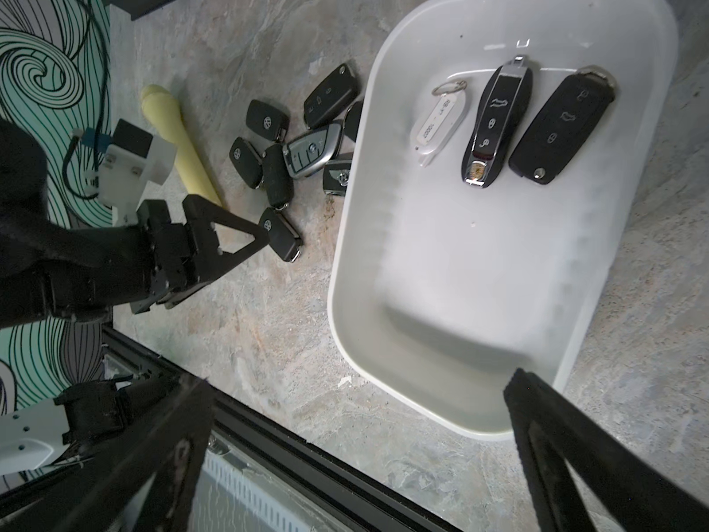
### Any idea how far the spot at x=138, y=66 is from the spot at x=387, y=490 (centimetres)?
76 centimeters

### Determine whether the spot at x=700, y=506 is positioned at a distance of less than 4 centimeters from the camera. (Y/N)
N

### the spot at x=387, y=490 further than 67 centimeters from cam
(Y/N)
N

